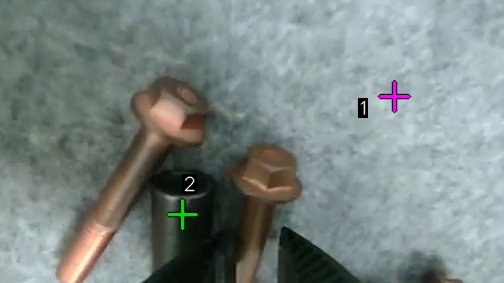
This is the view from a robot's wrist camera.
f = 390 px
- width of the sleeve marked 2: 1.7 centimetres
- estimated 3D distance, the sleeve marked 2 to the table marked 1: 6.8 centimetres
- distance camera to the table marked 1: 11.2 centimetres
